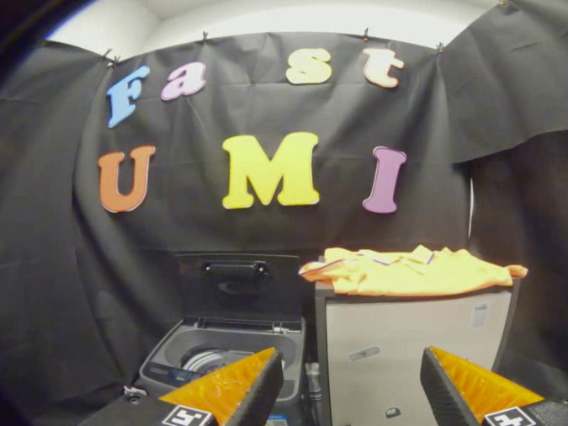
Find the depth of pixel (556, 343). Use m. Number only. 0.382
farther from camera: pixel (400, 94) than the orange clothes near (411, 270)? Yes
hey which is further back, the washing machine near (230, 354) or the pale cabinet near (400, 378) washing machine
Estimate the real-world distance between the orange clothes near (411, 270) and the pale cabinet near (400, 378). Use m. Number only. 0.246
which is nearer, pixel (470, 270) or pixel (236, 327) pixel (470, 270)
